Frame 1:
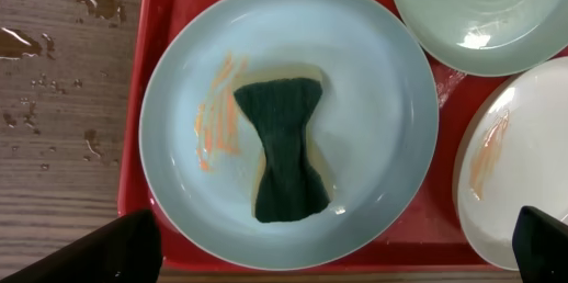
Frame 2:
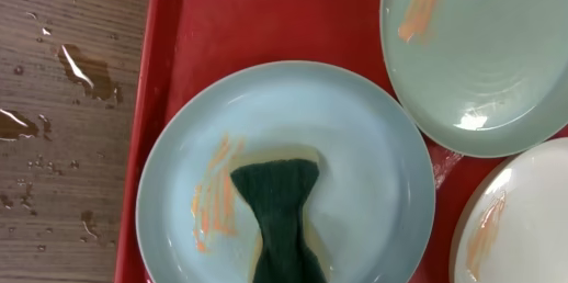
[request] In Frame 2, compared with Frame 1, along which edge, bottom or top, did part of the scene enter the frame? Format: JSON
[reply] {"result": "top"}
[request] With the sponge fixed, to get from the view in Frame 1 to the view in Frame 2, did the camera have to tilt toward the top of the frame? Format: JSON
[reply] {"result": "yes"}
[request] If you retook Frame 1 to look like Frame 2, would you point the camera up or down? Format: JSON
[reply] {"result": "up"}
